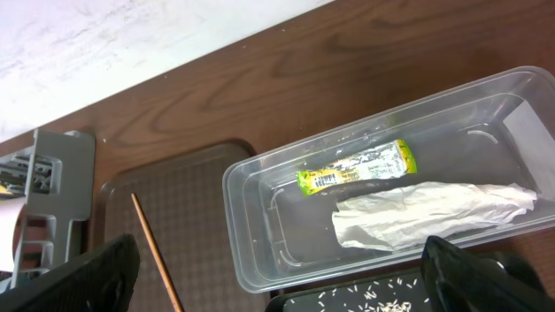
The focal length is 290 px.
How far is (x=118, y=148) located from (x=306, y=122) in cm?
35.5

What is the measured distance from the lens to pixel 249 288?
0.269 metres

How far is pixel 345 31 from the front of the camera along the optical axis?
43.7 centimetres

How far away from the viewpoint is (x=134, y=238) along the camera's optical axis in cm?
45.6

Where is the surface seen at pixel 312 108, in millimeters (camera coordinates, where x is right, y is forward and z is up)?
(51, 419, 70)

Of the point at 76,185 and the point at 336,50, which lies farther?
the point at 76,185

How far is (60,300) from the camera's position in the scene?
64mm

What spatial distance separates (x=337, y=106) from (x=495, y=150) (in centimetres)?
19.3

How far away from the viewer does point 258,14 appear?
0.460 meters

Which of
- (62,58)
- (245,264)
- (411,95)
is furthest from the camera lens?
(62,58)

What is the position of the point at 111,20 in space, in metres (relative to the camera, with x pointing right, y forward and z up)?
(-0.244, 0.418, 0.200)

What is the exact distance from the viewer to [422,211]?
310 mm

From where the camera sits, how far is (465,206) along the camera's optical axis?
0.984 feet

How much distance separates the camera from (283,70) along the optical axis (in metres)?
0.454

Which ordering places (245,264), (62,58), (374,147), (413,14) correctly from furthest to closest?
(62,58) > (413,14) > (374,147) > (245,264)

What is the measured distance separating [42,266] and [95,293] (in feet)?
1.554

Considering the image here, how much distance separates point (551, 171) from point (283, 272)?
0.980ft

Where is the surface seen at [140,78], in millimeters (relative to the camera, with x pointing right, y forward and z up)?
(-261, 542, 148)

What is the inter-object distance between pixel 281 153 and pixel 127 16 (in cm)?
31.8

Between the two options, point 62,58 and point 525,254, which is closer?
point 525,254

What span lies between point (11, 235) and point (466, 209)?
1.875ft

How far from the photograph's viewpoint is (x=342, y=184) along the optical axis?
364mm

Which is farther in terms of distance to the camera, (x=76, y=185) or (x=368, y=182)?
(x=76, y=185)
